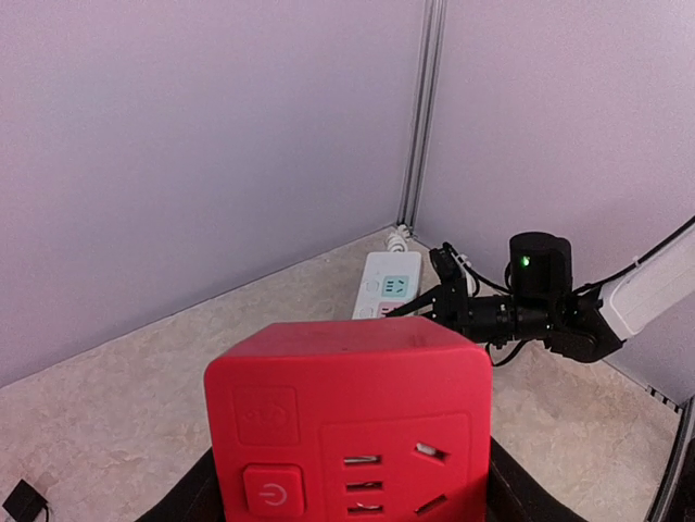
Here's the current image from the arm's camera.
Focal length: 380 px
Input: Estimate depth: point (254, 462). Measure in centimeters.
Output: roughly 6.8 centimeters
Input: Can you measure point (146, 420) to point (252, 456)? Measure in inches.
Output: roughly 17.6 inches
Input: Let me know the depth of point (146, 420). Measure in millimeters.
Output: roughly 411 millimeters
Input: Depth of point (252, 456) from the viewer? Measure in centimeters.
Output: roughly 6.8 centimeters
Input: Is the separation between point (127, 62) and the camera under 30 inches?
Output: yes
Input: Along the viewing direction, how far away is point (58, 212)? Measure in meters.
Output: roughly 0.396 meters
